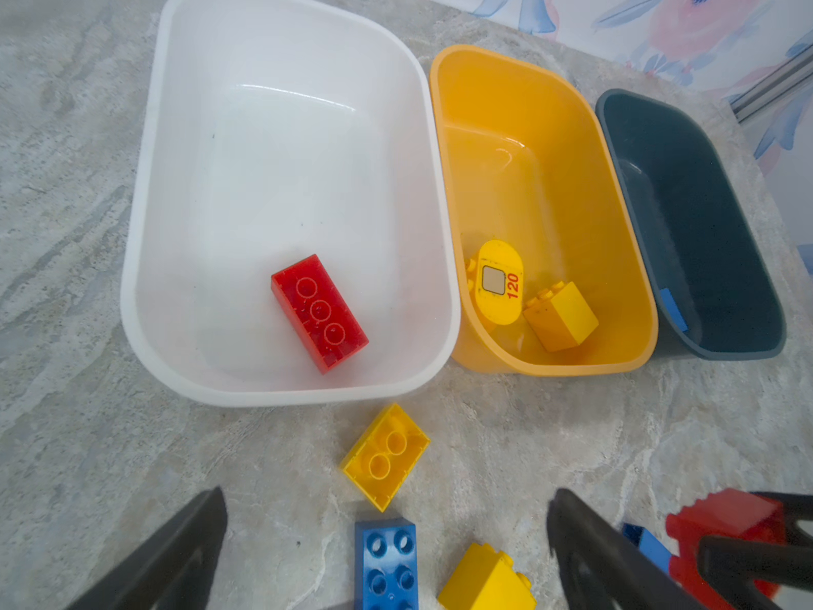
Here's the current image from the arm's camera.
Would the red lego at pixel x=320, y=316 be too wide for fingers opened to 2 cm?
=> yes
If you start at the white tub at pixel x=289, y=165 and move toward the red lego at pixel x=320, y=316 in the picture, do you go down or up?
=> down
